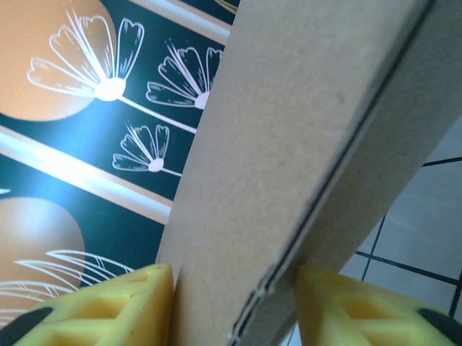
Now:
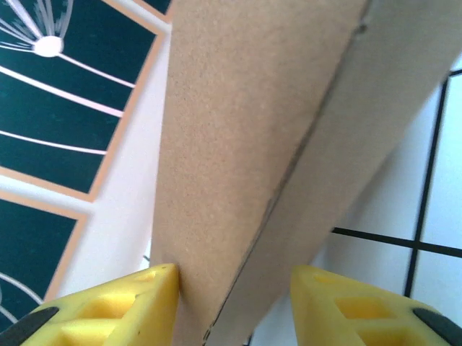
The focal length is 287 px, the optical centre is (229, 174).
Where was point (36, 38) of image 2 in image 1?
[197, 95]
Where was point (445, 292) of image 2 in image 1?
out of view
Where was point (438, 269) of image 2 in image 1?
out of view
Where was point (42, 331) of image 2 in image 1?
on the gripper
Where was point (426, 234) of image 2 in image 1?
out of view
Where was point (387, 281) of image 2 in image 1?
out of view
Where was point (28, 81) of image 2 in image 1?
[190, 129]
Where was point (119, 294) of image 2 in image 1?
on the gripper
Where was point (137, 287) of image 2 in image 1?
on the gripper
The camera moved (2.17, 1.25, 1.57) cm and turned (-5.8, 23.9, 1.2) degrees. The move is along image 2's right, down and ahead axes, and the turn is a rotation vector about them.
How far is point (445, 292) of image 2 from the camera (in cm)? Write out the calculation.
Same point in image 1: out of view, so can't triangulate
Depth ≈ 12.6 cm
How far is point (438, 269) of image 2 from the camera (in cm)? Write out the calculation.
Same point in image 1: out of view, so can't triangulate
Depth ≈ 13.1 cm
